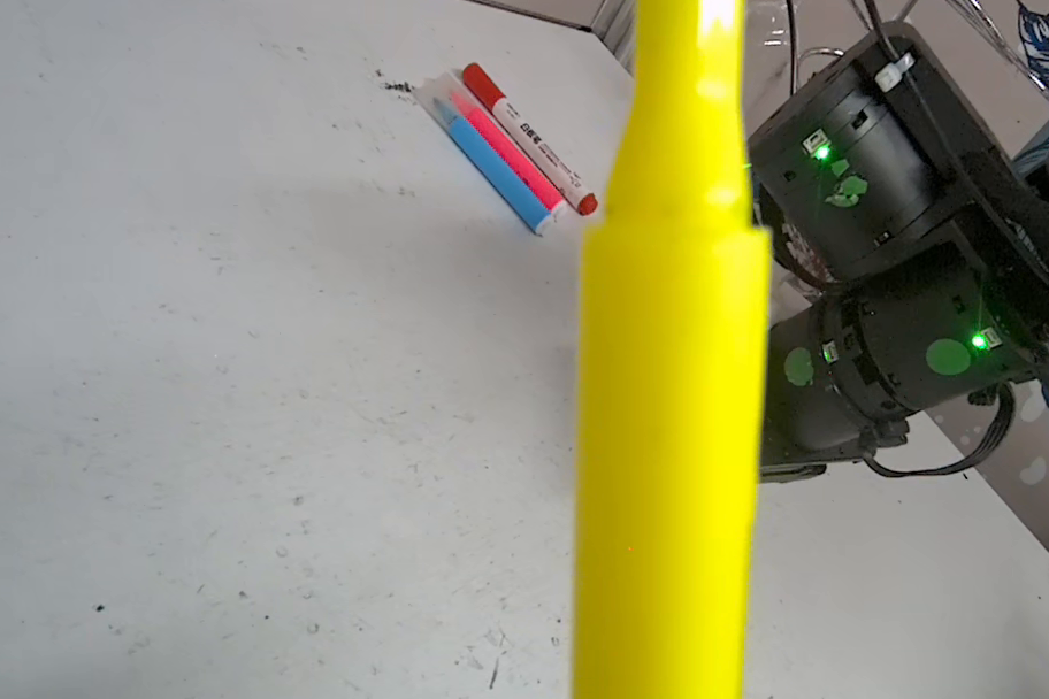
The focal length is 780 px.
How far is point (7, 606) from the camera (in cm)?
22.1
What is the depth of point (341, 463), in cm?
31.4
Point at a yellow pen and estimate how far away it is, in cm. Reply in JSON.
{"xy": [678, 260], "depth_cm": 5.6}
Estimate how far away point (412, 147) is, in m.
0.49
